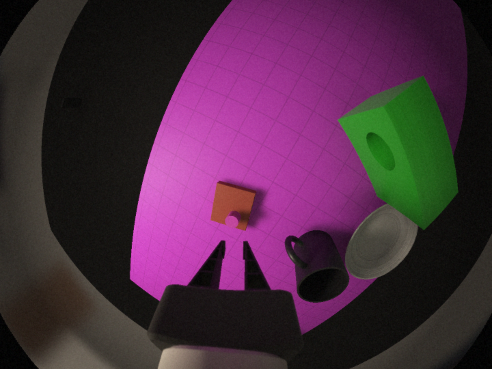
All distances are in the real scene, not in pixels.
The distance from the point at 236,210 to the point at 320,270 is 15.5 cm.
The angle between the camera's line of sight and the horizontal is 72°.
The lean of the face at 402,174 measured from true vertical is 0°.
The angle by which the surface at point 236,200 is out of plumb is 90°.
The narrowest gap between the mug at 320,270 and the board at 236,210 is 6.7 cm.
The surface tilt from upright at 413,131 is 90°.
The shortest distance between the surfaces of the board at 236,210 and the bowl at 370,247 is 17.1 cm.
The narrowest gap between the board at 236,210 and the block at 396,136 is 16.9 cm.
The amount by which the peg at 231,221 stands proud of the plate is 2.0 cm.
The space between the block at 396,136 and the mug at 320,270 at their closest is 11.0 cm.
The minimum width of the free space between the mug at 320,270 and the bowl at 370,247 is 1.4 cm.
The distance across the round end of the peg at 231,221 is 2.1 cm.
